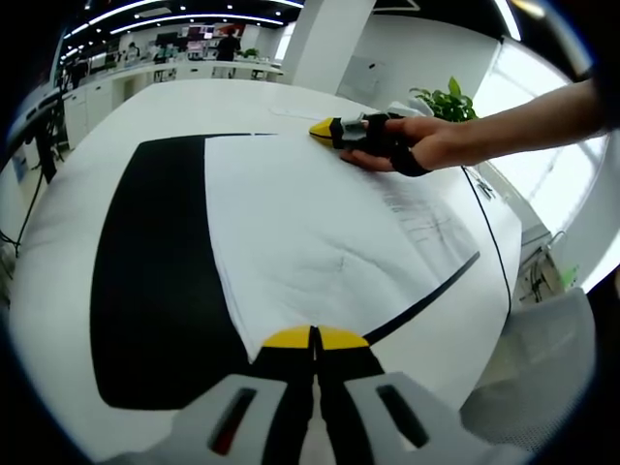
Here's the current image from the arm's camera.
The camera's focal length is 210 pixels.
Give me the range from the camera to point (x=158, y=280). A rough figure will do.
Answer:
4 in
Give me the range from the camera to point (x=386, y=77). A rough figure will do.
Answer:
89 in
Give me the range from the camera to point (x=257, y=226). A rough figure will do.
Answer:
6 in
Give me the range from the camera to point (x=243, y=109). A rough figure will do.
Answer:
15 in
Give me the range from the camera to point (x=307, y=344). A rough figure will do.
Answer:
3 in
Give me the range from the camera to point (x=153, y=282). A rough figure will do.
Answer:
4 in
